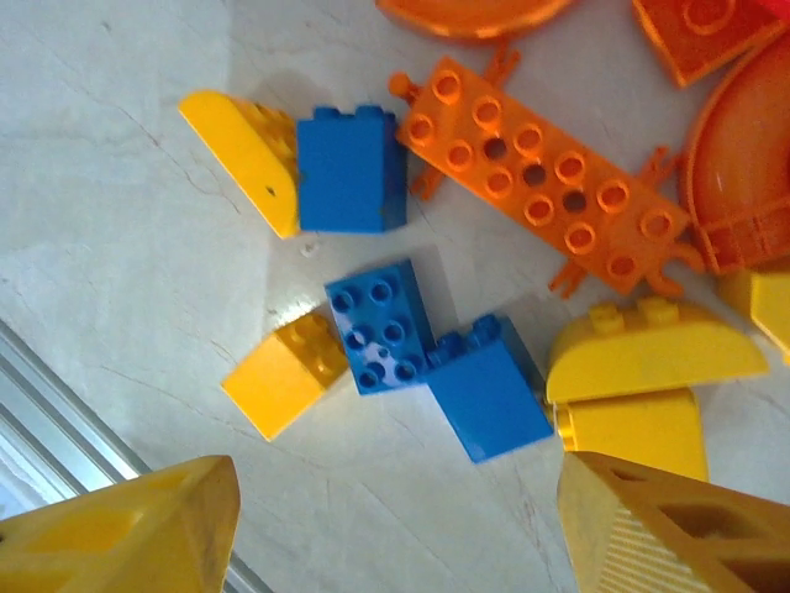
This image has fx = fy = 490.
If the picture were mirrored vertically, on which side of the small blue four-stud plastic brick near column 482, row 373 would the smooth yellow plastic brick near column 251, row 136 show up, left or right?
Left.

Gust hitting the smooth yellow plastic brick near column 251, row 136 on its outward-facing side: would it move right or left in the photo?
Right.

